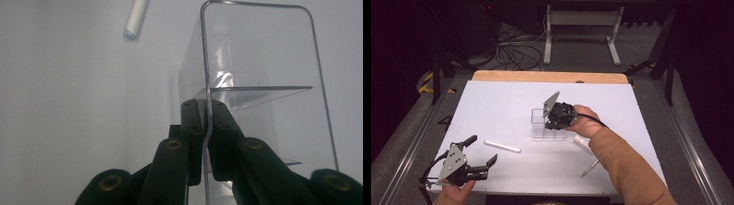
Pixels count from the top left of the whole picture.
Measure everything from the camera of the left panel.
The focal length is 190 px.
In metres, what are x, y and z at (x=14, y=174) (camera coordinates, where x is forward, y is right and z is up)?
(0.167, -0.151, -0.065)

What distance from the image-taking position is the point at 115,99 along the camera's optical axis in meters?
0.19

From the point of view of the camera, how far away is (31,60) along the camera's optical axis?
188 millimetres

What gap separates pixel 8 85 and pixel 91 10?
114 millimetres

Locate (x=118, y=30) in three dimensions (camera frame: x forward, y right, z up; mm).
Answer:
(207, -70, 80)

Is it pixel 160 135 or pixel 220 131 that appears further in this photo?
pixel 160 135

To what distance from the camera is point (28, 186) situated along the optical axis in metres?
0.17

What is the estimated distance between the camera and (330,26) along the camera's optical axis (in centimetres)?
24.9

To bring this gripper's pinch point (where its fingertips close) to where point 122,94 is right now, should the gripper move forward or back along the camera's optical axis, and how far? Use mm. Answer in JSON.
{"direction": "forward", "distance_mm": 81}

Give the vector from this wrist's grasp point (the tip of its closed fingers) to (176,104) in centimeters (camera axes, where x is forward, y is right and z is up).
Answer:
(8.7, -1.4, 0.4)

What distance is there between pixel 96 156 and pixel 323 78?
0.28m

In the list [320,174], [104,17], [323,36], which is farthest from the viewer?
[323,36]

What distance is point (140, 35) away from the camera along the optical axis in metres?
0.21

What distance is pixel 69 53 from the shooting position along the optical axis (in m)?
0.19

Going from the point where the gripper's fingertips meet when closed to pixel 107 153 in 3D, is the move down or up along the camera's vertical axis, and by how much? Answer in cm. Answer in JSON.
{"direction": "down", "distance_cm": 4.4}

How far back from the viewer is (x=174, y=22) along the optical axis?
21.8 cm

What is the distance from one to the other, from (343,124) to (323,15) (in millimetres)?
147

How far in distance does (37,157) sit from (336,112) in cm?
32.9

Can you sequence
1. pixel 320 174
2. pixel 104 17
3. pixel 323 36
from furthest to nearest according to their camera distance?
pixel 323 36, pixel 104 17, pixel 320 174

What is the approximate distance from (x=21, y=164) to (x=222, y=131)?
0.646 feet

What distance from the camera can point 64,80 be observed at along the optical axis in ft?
0.62

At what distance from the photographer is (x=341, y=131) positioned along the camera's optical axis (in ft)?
0.72

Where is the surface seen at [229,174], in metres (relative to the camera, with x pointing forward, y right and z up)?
(0.067, 0.017, -0.026)

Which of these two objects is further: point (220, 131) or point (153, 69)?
point (153, 69)

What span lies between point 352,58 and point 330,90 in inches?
2.40

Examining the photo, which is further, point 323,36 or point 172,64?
point 323,36

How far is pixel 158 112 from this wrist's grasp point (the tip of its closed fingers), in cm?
8.9
